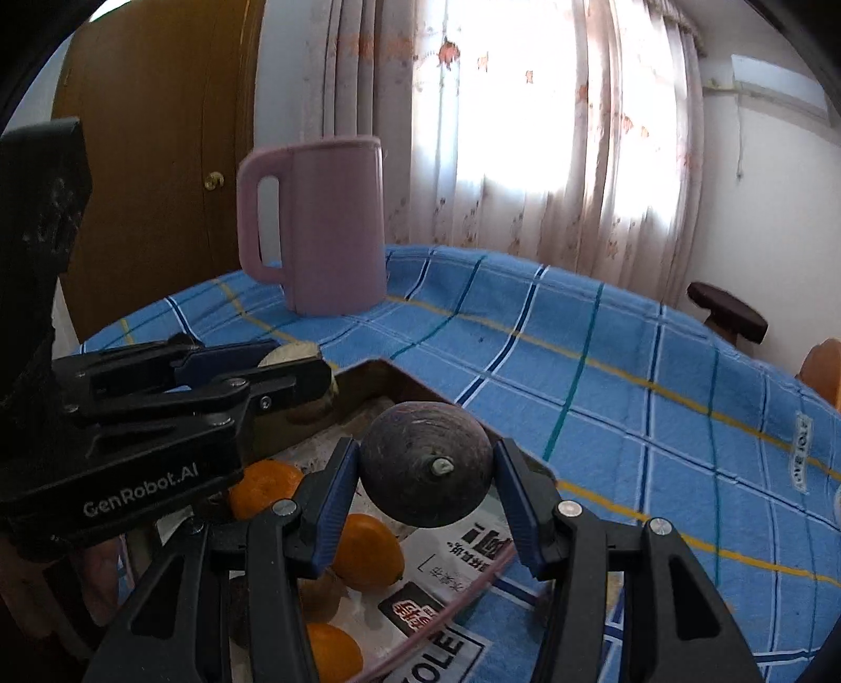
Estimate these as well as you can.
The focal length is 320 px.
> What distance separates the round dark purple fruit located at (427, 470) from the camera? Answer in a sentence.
Looking through the camera, the round dark purple fruit located at (427, 470) is about 9.7 cm away.
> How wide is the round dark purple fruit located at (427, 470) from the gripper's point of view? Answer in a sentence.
A grasp on the round dark purple fruit located at (427, 470) requires a jaw opening of about 4.6 cm.
